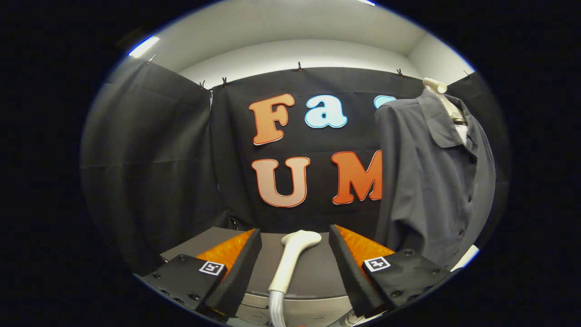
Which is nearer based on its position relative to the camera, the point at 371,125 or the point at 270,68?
the point at 371,125

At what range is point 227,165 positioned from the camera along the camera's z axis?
93.2 centimetres

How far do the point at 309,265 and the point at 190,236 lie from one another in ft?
2.385

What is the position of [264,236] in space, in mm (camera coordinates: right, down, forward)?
(-95, 255, 443)

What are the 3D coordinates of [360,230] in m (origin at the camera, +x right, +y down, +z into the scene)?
(0.420, 0.436, 0.788)

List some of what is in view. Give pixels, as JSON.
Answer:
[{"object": "grey shirt", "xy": [431, 172]}, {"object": "strip light", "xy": [144, 46]}]

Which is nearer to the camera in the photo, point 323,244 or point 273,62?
point 323,244

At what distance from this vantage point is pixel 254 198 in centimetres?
91.2

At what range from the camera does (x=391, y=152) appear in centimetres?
21.9

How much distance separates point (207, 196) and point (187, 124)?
552 mm

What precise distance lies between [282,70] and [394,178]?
1100 millimetres

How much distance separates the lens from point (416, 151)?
0.566ft

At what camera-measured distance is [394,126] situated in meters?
0.209

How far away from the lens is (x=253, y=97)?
0.892 meters

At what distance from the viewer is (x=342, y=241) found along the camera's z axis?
0.350 feet

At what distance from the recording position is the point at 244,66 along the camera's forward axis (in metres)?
0.991

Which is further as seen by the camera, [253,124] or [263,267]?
[253,124]

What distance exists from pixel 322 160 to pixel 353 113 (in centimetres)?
39.1
